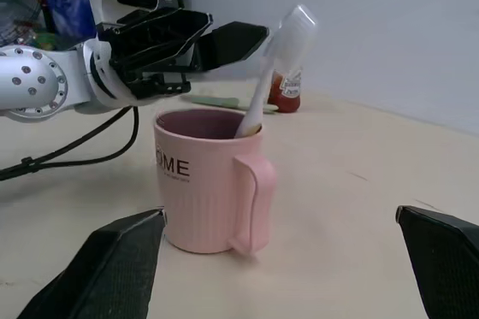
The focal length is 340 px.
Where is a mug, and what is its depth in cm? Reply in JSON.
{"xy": [206, 194], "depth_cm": 23.3}
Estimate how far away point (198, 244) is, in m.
0.26
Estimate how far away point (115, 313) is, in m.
0.07
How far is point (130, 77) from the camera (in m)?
0.26
